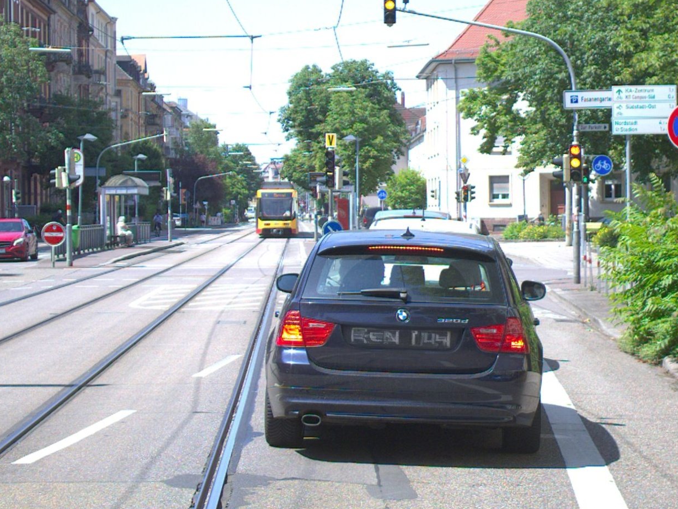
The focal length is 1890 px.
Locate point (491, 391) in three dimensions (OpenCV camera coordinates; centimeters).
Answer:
(91, 81, 1123)

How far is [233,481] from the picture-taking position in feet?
37.0

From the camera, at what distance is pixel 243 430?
1368cm

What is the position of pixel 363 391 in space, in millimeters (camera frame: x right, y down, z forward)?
(144, 802, 11194)

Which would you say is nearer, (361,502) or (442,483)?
(361,502)

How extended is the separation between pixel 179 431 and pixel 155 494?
111 inches

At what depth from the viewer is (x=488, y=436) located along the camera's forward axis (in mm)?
12022

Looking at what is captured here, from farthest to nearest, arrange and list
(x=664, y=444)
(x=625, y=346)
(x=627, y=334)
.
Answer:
(x=627, y=334) > (x=625, y=346) > (x=664, y=444)

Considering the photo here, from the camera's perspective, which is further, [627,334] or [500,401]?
[627,334]

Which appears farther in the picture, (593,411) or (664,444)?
(593,411)

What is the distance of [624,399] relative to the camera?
1662 centimetres

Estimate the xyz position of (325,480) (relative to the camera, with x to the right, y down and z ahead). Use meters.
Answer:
(-0.08, 1.31, 11.00)

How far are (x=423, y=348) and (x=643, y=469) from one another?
5.58 ft

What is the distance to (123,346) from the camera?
21781 mm

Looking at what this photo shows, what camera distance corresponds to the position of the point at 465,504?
33.3ft

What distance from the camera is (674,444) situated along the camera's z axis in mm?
13372

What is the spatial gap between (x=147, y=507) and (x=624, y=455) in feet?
12.8

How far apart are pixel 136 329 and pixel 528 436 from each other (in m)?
14.1

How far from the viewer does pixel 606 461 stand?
1216 cm

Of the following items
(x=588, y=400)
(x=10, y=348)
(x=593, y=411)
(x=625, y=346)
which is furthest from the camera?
(x=625, y=346)

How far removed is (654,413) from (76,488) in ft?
20.9

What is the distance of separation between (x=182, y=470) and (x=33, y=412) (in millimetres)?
3581

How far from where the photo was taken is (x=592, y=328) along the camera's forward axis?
92.0 feet
